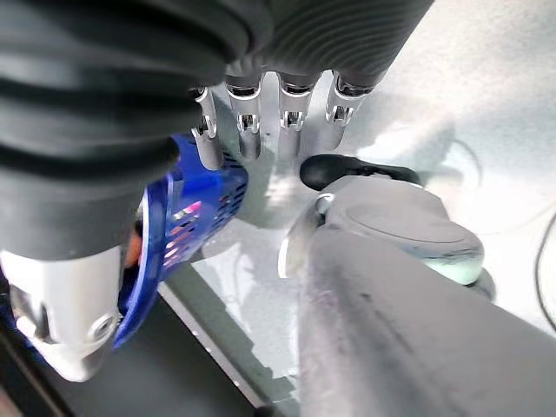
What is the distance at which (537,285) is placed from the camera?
19.27 inches

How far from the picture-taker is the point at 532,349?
0.228 ft

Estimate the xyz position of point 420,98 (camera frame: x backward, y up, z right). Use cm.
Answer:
(-47.8, 21.6, 27.1)

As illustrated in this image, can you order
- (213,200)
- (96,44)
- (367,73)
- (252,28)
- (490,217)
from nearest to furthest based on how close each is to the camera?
(96,44), (252,28), (367,73), (213,200), (490,217)

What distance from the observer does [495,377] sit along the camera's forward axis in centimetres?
6.1

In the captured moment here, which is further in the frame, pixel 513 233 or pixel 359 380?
pixel 513 233

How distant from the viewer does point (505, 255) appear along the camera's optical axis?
19.50 inches

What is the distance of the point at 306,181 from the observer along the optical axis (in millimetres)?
542

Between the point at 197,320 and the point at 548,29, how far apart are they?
89.6 centimetres

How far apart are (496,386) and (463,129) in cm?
53.8

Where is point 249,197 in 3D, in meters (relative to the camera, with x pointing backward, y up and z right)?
(-0.616, 0.058, -0.031)

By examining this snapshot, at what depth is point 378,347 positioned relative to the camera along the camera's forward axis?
7.3 centimetres

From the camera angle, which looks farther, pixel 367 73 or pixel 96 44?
pixel 367 73

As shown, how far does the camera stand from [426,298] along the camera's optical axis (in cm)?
9.0

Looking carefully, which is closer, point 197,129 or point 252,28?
point 252,28

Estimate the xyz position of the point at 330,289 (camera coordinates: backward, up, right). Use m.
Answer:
(-0.102, -0.024, 0.025)

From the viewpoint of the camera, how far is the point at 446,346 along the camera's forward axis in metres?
0.070

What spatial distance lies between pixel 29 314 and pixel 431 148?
22.51 inches

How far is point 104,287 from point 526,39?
647 millimetres

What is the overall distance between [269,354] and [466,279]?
2.063 feet

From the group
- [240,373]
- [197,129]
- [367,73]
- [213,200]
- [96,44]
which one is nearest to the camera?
[96,44]

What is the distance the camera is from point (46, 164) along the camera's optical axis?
44mm

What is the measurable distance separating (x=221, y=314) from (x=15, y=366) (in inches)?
17.13
